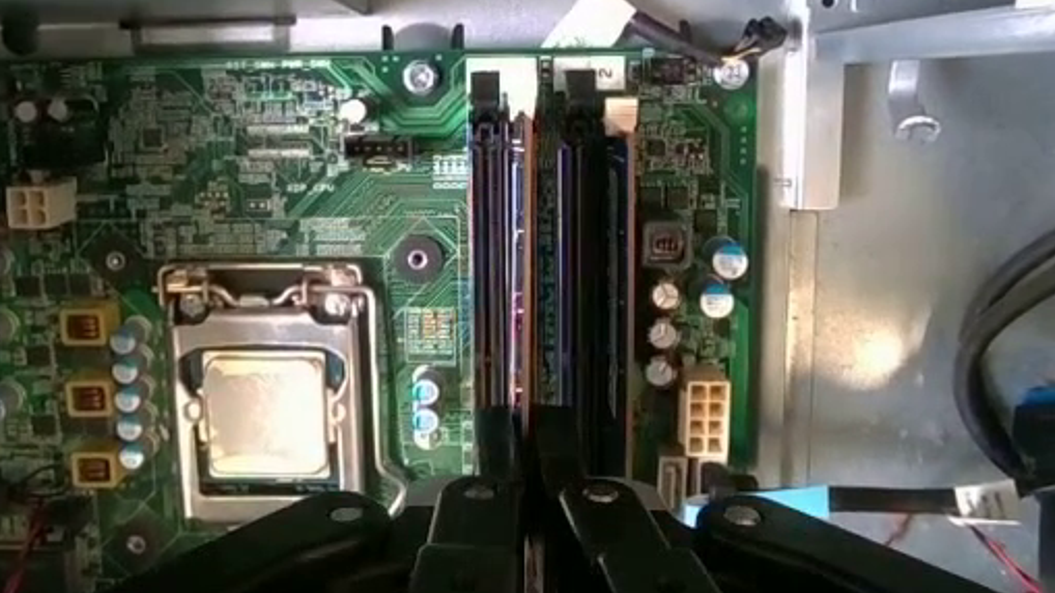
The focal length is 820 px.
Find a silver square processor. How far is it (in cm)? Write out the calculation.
Location: (266, 399)
Endpoints: (266, 351), (266, 477)
Apparent size = 477 - 351 = 126 px
Actual size ≈ 3.3 cm
Depth = focal length * actual size / apparent size = 820 * 3.3 / 126 = 21.5 cm
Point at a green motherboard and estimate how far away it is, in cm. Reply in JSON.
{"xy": [59, 258], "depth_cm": 20.2}
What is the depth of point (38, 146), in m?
0.198
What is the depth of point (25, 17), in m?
0.190
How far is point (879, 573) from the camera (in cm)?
9.1
